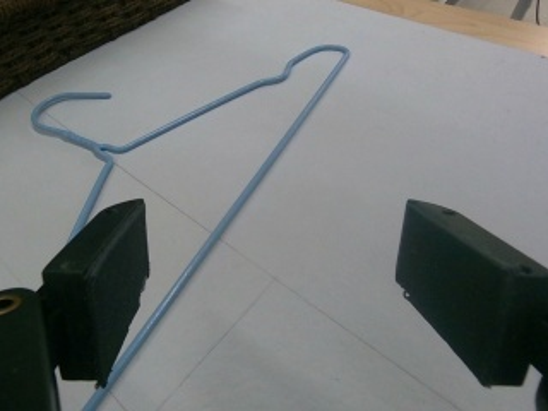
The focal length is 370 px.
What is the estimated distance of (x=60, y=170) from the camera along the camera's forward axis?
0.813ft

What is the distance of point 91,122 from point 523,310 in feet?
0.961

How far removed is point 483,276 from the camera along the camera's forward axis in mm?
76

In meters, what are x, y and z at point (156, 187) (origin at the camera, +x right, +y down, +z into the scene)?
(-0.077, -0.012, 0.239)

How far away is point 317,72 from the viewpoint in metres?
0.317

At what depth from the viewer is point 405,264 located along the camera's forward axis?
0.327 ft

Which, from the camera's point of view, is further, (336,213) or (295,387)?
(336,213)

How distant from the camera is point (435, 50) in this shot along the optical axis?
33.6 centimetres

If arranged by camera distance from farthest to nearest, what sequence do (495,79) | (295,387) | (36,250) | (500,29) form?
(500,29) > (495,79) > (36,250) > (295,387)

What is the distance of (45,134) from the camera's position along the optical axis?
271 millimetres

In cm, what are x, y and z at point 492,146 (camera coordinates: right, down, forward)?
(14.4, -3.9, 26.1)

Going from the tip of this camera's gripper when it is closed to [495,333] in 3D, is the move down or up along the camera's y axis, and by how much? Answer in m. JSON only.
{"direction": "down", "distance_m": 0.018}

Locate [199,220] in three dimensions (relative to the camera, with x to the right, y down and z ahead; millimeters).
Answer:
(-45, 9, 222)

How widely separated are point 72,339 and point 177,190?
175mm

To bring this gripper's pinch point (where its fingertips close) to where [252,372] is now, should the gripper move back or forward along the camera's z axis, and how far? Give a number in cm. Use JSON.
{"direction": "forward", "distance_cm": 5.6}

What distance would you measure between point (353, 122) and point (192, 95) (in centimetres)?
13.0

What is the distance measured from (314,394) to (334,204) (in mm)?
108

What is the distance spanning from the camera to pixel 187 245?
0.692ft

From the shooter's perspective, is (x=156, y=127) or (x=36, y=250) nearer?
(x=36, y=250)

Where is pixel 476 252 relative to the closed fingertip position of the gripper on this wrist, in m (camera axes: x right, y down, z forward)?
(0.042, 0.003, -0.035)

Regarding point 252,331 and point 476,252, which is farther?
point 252,331

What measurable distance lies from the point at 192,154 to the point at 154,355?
0.137m

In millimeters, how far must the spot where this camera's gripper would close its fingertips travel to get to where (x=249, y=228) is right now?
107

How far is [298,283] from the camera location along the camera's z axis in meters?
0.197

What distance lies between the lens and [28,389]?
45 mm

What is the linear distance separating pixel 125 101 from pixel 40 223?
0.412 feet

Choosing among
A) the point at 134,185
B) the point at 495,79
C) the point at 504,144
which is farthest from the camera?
the point at 495,79
